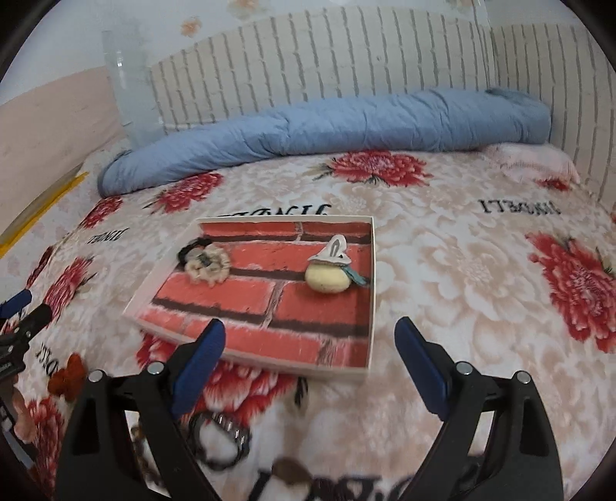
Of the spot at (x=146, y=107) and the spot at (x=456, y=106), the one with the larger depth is the spot at (x=146, y=107).
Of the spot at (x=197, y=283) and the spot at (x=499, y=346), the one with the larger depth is the spot at (x=197, y=283).
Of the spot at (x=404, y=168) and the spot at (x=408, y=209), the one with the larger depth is the spot at (x=404, y=168).
